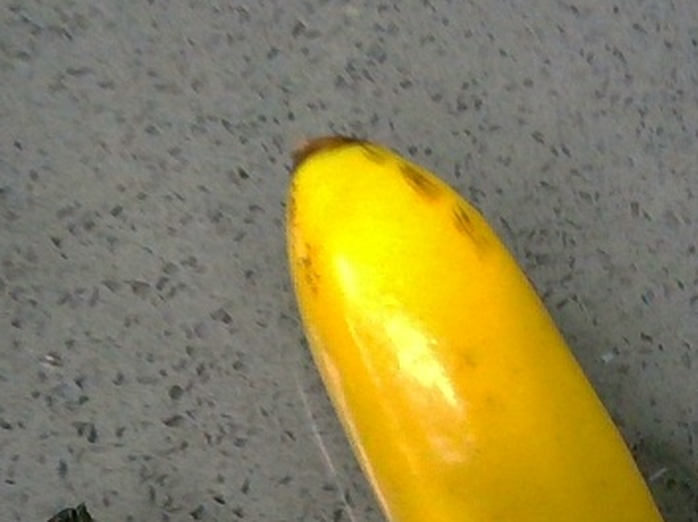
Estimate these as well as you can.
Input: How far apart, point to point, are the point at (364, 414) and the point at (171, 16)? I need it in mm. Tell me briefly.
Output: roughly 98 mm
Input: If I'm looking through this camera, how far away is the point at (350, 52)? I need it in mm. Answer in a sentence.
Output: It's roughly 168 mm from the lens.
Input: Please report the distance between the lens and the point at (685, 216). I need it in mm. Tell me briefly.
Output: Estimated at 165 mm.
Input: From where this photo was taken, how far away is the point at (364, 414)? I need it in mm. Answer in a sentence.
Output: The camera is 111 mm from the point at (364, 414).
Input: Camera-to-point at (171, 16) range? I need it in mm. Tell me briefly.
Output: Roughly 166 mm from the viewpoint.
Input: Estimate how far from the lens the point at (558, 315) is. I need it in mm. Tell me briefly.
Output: 154 mm.
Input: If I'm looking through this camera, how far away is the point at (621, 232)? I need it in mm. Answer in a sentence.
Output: That's 162 mm.
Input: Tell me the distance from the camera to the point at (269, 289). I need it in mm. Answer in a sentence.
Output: The depth is 148 mm.
